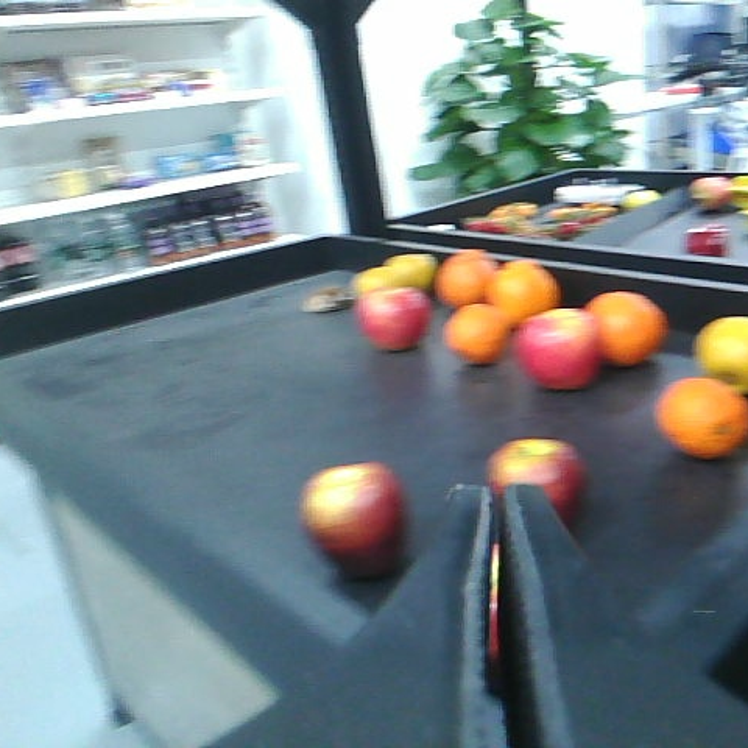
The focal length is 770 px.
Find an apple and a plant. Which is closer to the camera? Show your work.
Apple: at (349, 502), depth ≈ 54.7 cm
Plant: at (522, 112), depth ≈ 283.6 cm
Compare the depths: 54.7 < 283.6
Closer to the camera: apple
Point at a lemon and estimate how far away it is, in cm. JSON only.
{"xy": [740, 351], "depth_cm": 79.8}
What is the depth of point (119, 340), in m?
1.218
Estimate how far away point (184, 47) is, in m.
3.114
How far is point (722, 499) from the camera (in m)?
0.642
